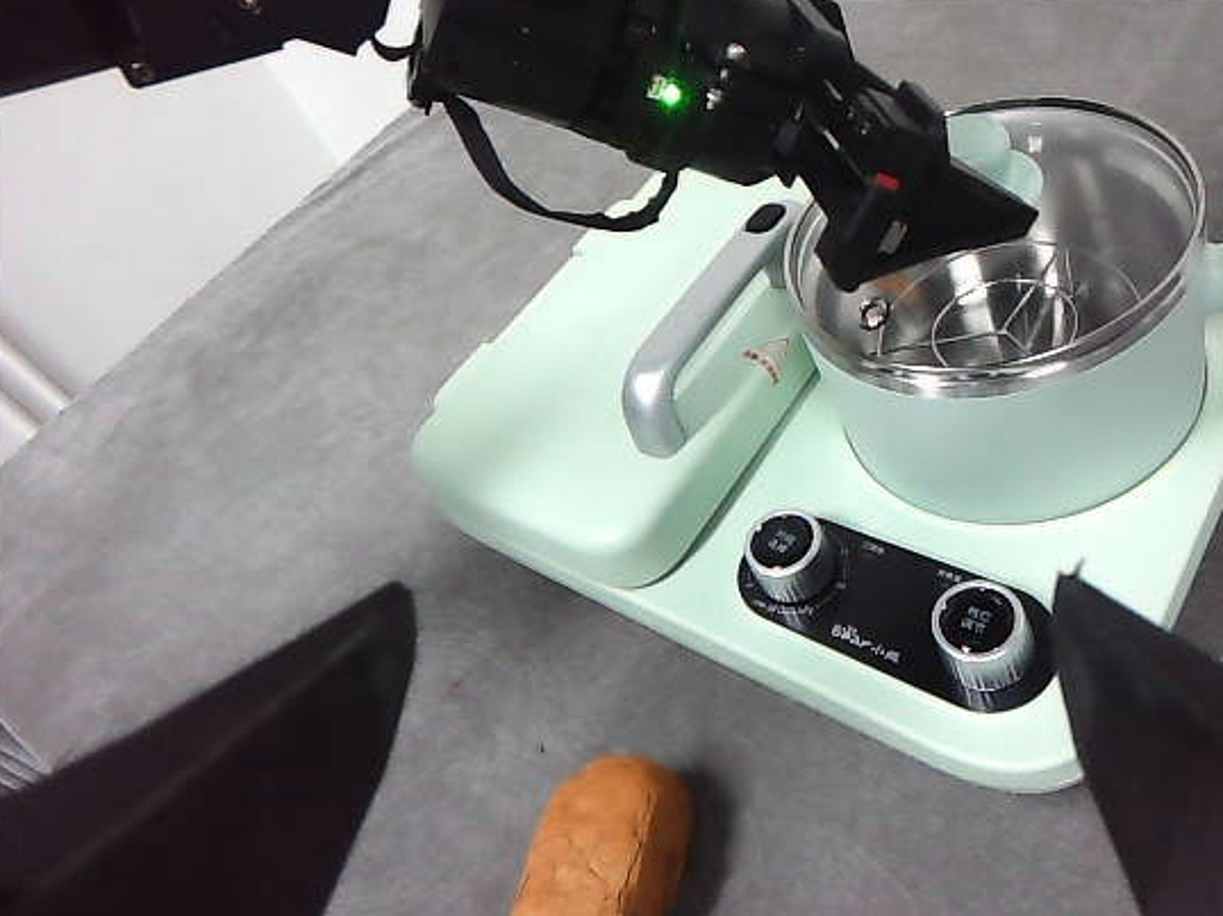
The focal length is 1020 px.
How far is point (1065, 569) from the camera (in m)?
0.383
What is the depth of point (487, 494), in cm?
46.9
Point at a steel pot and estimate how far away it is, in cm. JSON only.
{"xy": [1014, 380], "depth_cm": 34.3}
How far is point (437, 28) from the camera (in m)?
0.285
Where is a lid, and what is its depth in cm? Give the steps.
Location: (1130, 189)
Endpoints: (804, 312), (1199, 180)
Span in the image = √((1199 - 804)² + (312 - 180)²) = 416 px
Actual span ≈ 15.0 cm
Depth = focal length · actual span / span in the image = 1020 · 15.0 / 416 = 36.8 cm
